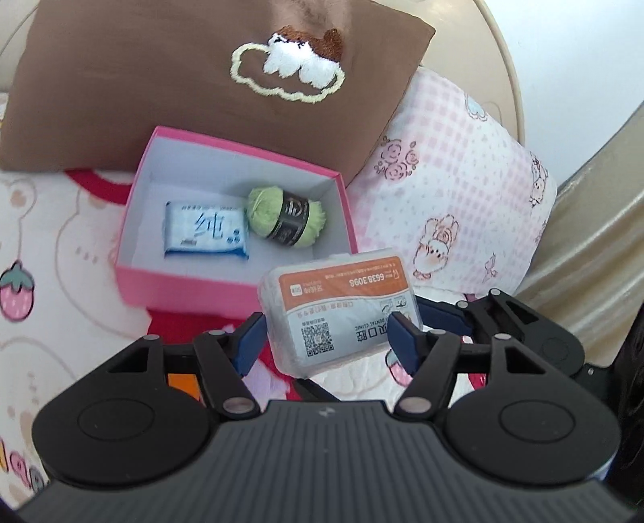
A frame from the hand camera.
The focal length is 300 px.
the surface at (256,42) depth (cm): 31.9
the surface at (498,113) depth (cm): 54.5
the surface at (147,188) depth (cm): 38.3
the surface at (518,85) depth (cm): 48.0
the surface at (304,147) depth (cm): 42.2
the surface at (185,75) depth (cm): 31.0
